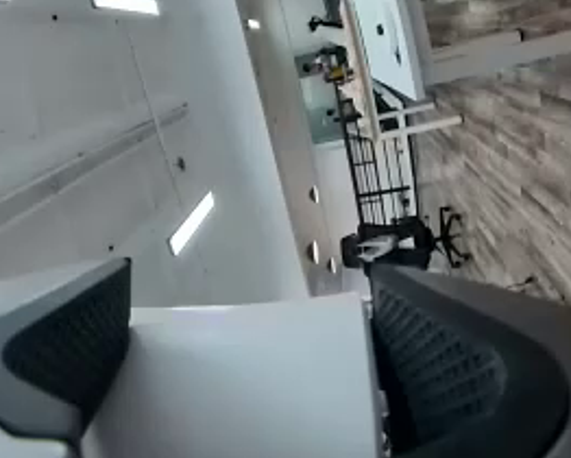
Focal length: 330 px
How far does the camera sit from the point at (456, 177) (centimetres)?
272.4 cm

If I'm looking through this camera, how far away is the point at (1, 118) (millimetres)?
1849 mm

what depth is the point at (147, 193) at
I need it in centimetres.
383.7 cm

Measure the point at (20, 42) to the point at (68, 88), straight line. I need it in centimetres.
64.6 cm

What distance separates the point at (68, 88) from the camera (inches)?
97.3 in

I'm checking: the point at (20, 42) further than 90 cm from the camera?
Yes

